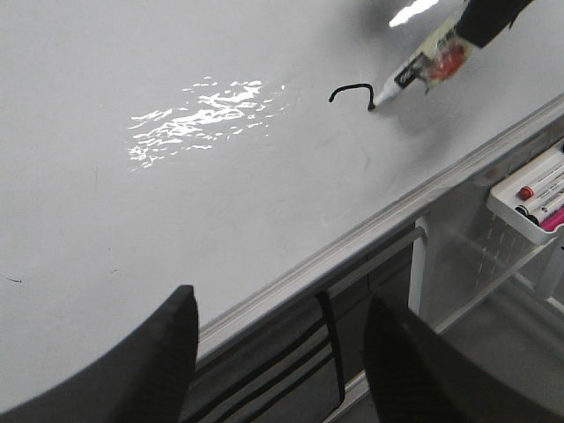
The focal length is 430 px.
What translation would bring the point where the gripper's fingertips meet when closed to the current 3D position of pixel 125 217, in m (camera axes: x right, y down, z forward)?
(-0.102, -0.018, 0.168)

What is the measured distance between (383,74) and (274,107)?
97mm

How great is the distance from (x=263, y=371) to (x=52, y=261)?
24.6 cm

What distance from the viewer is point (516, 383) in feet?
3.30

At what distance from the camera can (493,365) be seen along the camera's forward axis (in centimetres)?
104.4

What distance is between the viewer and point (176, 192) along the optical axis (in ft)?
0.97

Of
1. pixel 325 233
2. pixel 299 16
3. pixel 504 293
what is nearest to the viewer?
pixel 299 16

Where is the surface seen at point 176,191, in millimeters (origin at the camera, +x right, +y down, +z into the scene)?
(-72, -2, 295)

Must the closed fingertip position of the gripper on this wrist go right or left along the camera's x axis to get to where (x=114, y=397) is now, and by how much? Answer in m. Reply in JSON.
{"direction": "left", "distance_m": 0.025}

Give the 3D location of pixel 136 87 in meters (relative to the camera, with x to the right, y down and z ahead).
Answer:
(-0.095, -0.069, 0.284)

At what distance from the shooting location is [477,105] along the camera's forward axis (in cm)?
38.4

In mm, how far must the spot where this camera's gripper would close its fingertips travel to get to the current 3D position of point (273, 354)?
340

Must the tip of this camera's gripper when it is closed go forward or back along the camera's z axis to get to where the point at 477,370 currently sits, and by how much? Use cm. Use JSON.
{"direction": "back", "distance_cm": 3.9}

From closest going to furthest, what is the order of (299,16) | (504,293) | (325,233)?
(299,16) → (325,233) → (504,293)

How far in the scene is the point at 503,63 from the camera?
39.0 cm

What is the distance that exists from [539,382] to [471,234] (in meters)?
0.66

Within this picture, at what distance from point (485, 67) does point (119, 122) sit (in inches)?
12.08

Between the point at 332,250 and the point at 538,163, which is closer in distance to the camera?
the point at 332,250

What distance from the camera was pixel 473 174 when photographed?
384mm

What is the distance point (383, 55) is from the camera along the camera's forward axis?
344 millimetres

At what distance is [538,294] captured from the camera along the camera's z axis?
1.07 meters

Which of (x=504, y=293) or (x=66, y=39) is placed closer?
(x=66, y=39)

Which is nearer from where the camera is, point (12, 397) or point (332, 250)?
point (12, 397)

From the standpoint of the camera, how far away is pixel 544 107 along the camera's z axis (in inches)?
16.26

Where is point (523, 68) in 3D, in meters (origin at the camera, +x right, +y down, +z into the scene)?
(0.219, -0.114, 0.399)

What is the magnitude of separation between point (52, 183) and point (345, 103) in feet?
0.69
